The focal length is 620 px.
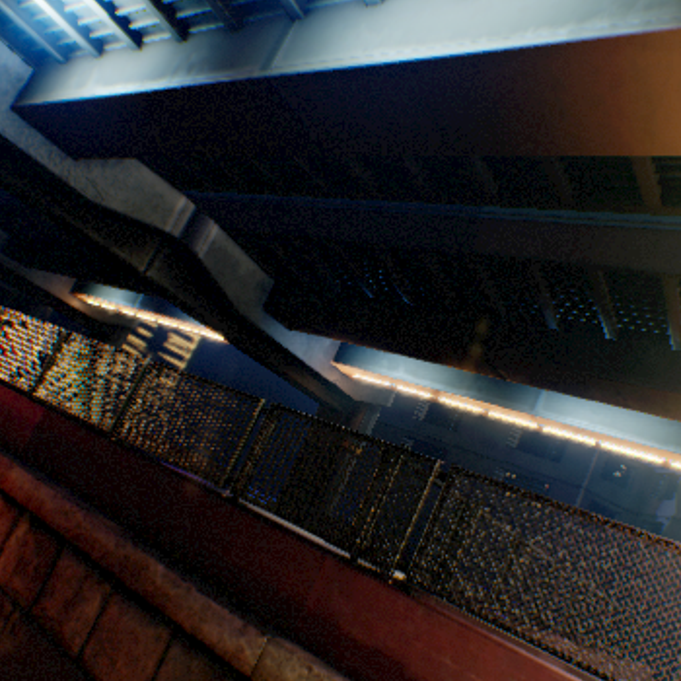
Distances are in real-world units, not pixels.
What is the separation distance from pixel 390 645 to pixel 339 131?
9.37 meters

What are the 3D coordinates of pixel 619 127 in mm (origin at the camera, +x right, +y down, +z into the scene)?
(3862, -2885, 8761)

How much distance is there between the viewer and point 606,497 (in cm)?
3640

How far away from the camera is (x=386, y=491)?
6215 millimetres

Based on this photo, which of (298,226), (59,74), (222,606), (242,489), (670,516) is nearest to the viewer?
(222,606)

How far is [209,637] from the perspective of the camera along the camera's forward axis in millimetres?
5842

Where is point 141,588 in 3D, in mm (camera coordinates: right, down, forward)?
(-2153, 2715, 6600)

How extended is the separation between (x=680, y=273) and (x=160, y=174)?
16424 millimetres

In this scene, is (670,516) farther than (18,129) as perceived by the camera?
Yes

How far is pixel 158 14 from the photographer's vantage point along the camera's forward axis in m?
13.5

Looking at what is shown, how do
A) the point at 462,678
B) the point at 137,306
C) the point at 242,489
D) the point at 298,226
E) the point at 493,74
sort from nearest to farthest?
1. the point at 462,678
2. the point at 242,489
3. the point at 493,74
4. the point at 298,226
5. the point at 137,306

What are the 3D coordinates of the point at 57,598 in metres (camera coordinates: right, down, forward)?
(-3.46, 3.19, 7.48)

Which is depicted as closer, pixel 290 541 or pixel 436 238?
pixel 290 541

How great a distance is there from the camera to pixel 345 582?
575 cm

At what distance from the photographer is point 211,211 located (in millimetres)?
25143

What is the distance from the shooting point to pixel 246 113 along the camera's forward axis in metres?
12.9

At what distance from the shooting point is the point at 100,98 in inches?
600

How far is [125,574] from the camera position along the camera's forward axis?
22.4 ft

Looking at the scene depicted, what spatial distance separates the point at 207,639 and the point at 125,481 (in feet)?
9.55

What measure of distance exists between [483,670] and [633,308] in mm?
13907

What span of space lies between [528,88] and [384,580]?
22.7ft

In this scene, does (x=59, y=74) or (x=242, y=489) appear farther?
(x=59, y=74)

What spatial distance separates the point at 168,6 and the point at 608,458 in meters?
34.4
